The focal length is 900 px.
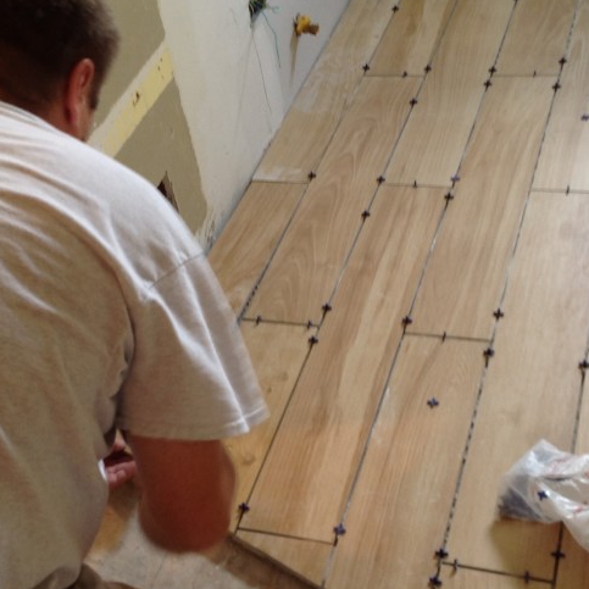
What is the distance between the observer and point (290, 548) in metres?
1.79

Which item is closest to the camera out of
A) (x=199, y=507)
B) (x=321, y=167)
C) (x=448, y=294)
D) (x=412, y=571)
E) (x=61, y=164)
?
(x=61, y=164)

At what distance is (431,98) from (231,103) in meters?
0.69

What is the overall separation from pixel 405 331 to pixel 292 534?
0.61 m

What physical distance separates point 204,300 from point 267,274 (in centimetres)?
146

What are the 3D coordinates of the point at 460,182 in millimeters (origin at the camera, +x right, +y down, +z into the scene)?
(471, -319, 2589)

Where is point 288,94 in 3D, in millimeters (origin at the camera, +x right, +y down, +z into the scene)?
(-21, -668, 3030)

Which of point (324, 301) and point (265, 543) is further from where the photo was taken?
point (324, 301)

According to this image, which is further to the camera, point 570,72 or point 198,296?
point 570,72

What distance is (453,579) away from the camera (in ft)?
5.59

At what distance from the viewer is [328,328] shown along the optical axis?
7.33 feet

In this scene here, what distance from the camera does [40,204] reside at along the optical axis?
824 mm

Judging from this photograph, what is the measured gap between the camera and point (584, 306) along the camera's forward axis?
217 centimetres

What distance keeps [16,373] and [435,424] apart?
130 cm

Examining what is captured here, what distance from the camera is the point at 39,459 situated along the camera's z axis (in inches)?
34.4

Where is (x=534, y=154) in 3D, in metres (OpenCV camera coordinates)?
(0.69, -0.40, 2.64)

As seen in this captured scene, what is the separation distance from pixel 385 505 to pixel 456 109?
1.48 m

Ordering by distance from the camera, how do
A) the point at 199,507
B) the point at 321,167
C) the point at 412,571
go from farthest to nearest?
the point at 321,167, the point at 412,571, the point at 199,507

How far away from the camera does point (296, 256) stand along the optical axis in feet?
8.07

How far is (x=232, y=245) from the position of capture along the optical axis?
2554mm

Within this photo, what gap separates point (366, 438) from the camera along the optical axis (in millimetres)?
1964

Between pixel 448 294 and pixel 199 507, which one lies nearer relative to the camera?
pixel 199 507

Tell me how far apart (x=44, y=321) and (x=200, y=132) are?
171cm
